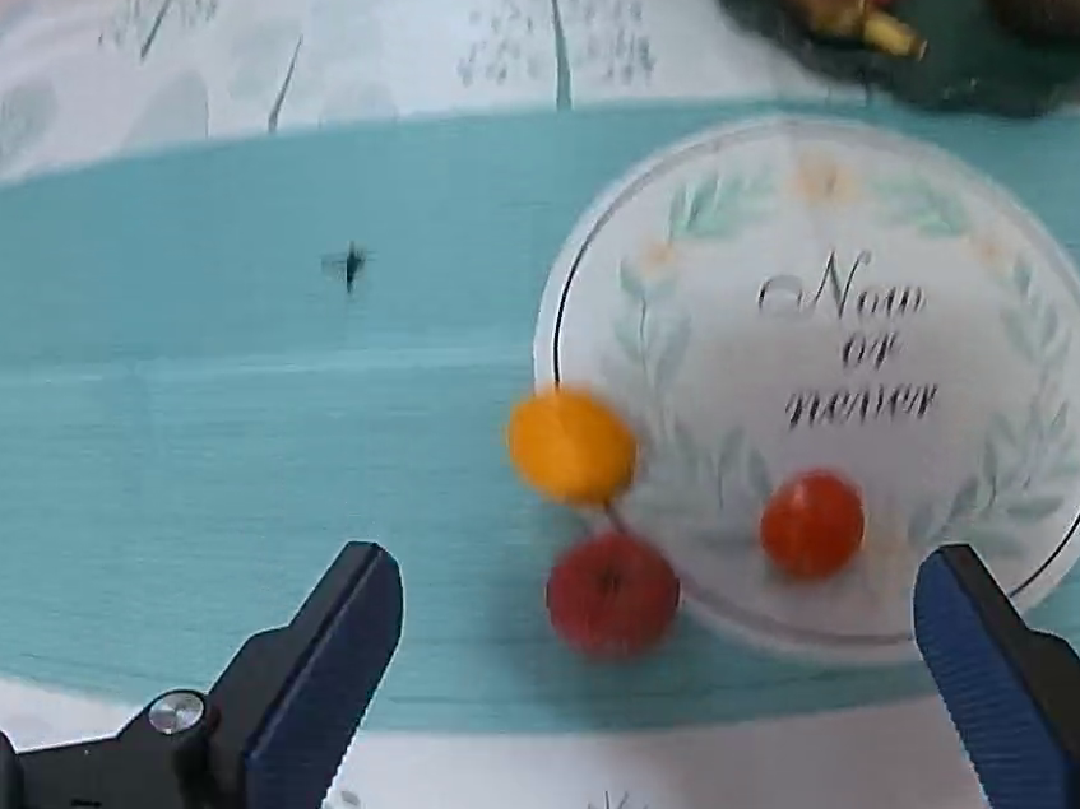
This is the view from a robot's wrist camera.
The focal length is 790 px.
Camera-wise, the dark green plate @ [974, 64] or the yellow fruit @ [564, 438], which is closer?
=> The yellow fruit.
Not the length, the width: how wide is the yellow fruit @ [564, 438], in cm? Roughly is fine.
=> 4 cm.
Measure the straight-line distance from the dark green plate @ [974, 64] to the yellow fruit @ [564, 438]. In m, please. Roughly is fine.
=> 0.25 m.
